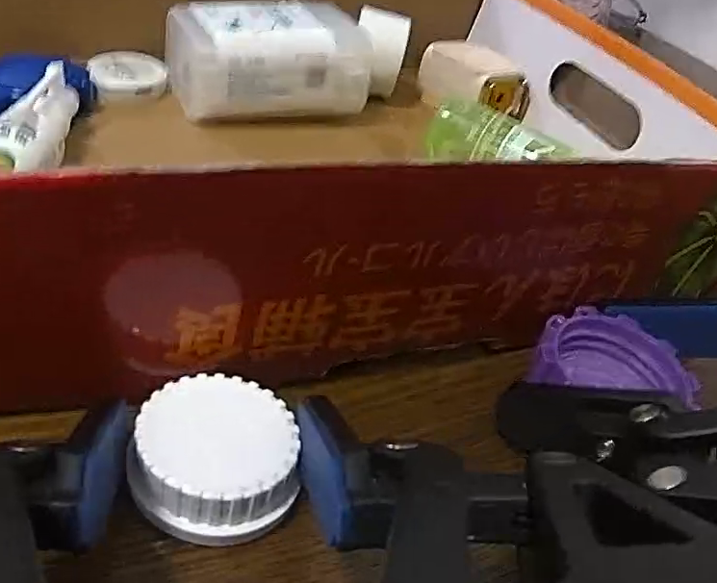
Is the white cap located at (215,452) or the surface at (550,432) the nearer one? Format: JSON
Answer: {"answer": "white cap located at (215,452)"}
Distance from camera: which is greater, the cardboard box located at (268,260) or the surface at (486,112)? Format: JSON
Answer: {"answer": "surface at (486,112)"}
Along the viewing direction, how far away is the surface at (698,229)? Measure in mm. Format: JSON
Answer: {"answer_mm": 230}
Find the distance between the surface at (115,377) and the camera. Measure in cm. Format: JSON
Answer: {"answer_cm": 16.5}
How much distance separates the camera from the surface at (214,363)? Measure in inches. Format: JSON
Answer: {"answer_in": 6.9}
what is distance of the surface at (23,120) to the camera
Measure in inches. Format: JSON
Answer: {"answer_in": 8.4}
